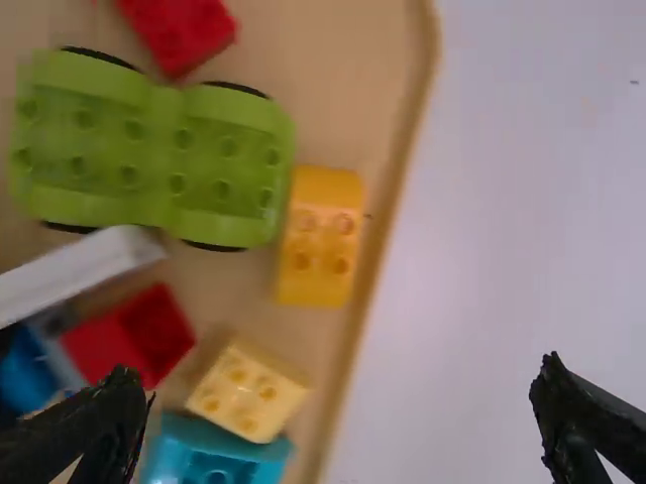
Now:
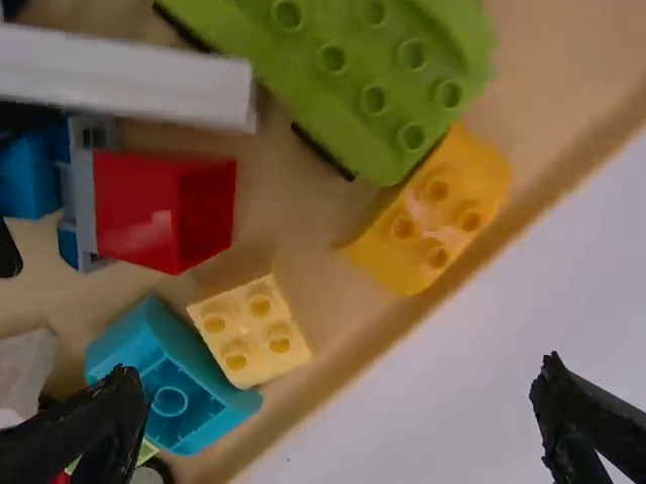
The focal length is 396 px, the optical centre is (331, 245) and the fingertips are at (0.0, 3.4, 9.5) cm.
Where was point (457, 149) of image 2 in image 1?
[308, 183]
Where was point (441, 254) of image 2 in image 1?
[341, 261]
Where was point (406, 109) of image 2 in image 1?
[247, 183]
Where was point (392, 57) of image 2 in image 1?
[215, 158]
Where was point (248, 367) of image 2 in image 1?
[261, 424]
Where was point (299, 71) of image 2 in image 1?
[159, 205]
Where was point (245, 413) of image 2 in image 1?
[280, 460]
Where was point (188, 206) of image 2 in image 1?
[142, 334]
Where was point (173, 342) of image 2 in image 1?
[193, 436]
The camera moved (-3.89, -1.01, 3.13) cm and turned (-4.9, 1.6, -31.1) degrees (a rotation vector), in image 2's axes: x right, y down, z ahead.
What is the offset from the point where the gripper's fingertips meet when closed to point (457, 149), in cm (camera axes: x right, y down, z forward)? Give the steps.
Match in image 1: (308, 183)
Lens distortion: small
Corrected for the turn = (308, 183) rotated by (4.9, -1.6, 31.1) degrees = (342, 143)
Shift in x = 342 - 457 = -115 px
Pixels from centre = 342 - 331 = 11 px
Depth = (focal length * move right - pixels from centre * move ahead) / shift = (396 * (-3.89) - 11 * 3.13) / (-115) = (-1540.44 - 34.43) / (-115) = -1574.87 / (-115) = 13.7 cm
Right of the camera = (x - centre x) * depth / focal length = (457 - 331) * 13.7 / 396 = 4.4 cm
Down from the camera = (y - centre y) * depth / focal length = (149 - 245) * 13.7 / 396 = -3.3 cm
Offset = (right, down, depth) - fingertips = (4.4, -3.3, 13.7) - (0.0, 3.4, 9.5) = (4.4, -6.7, 4.2) cm
If I closed now, would that point be between the fingertips? no
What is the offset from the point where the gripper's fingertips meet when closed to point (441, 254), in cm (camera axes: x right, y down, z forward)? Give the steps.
Match in image 1: (341, 261)
Lens distortion: small
Corrected for the turn = (341, 261) rotated by (4.9, -1.6, 31.1) degrees = (330, 229)
Shift in x = 330 - 441 = -111 px
Pixels from centre = 330 - 331 = -1 px
Depth = (focal length * move right - pixels from centre * move ahead) / shift = (396 * (-3.89) - (-1) * 3.13) / (-111) = (-1540.44 - (-3.13)) / (-111) = -1537.31 / (-111) = 13.8 cm
Right of the camera = (x - centre x) * depth / focal length = (441 - 331) * 13.8 / 396 = 3.8 cm
Down from the camera = (y - centre y) * depth / focal length = (254 - 245) * 13.8 / 396 = 0.3 cm
Offset = (right, down, depth) - fingertips = (3.8, 0.3, 13.8) - (0.0, 3.4, 9.5) = (3.8, -3.1, 4.3) cm
If I closed now, would that point be between the fingertips? no
